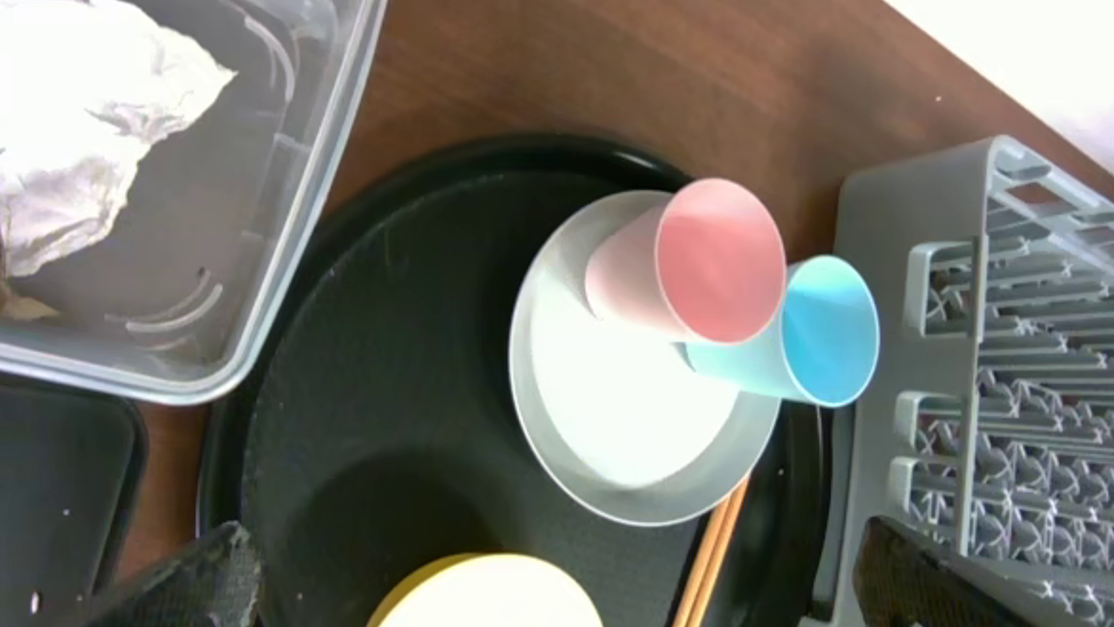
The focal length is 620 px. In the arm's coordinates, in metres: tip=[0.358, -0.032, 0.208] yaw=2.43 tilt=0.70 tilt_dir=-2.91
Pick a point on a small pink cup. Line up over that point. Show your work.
Small pink cup: pixel (685, 274)
Where the gripper would land: (354, 443)
Offset right in the image ≈ 0.131 m
Offset up in the image ≈ 0.080 m
Image right, in the arm's axes = (cos(yaw), sin(yaw)) = (cos(2.43), sin(2.43)) = (-0.757, 0.653)
Image up, in the arm's axes = (-sin(yaw), cos(yaw)) = (-0.653, -0.757)
Move = offset right × image right + offset up × image up = 0.131 × (-0.757, 0.653) + 0.080 × (-0.653, -0.757) = (-0.151, 0.025) m
Goal = tip + move = (0.358, -0.032) + (-0.151, 0.025) = (0.207, -0.007) m
Length of the move = √((-0.151)² + 0.025²) = 0.153 m
Lined up before the move (within 0.02 m)? 0.153 ≥ 0.02, so no
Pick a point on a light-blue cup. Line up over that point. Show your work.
Light-blue cup: pixel (808, 361)
Where the gripper would land: (354, 443)
Offset right in the image ≈ 0.224 m
Offset up in the image ≈ 0.043 m
Image right, in the arm's axes = (cos(yaw), sin(yaw)) = (cos(2.43), sin(2.43)) = (-0.757, 0.653)
Image up, in the arm's axes = (-sin(yaw), cos(yaw)) = (-0.653, -0.757)
Move = offset right × image right + offset up × image up = 0.224 × (-0.757, 0.653) + 0.043 × (-0.653, -0.757) = (-0.198, 0.114) m
Goal = tip + move = (0.358, -0.032) + (-0.198, 0.114) = (0.160, 0.082) m
Length of the move = √((-0.198)² + 0.114²) = 0.228 m
Lined up before the move (within 0.02 m)? 0.228 ≥ 0.02, so no
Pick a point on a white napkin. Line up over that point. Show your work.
White napkin: pixel (86, 80)
Where the gripper would land: (354, 443)
Offset right in the image ≈ -0.106 m
Offset up in the image ≈ 0.136 m
Image right, in the arm's axes = (cos(yaw), sin(yaw)) = (cos(2.43), sin(2.43)) = (-0.757, 0.653)
Image up, in the arm's axes = (-sin(yaw), cos(yaw)) = (-0.653, -0.757)
Move = offset right × image right + offset up × image up = -0.106 × (-0.757, 0.653) + 0.136 × (-0.653, -0.757) = (-0.009, -0.172) m
Goal = tip + move = (0.358, -0.032) + (-0.009, -0.172) = (0.349, -0.204) m
Length of the move = √((-0.009)² + (-0.172)²) = 0.172 m
Lined up before the move (within 0.02 m)? 0.172 ≥ 0.02, so no
